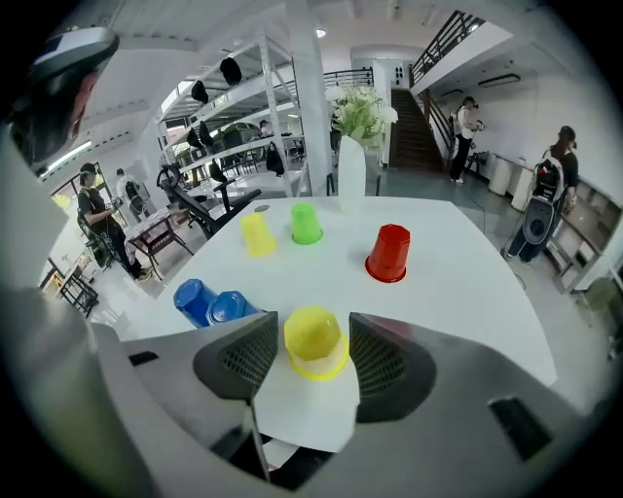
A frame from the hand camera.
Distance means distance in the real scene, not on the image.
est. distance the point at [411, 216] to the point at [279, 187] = 114 centimeters
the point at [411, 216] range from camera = 37 centimeters
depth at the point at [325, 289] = 23 centimeters
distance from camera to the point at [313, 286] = 24 centimeters
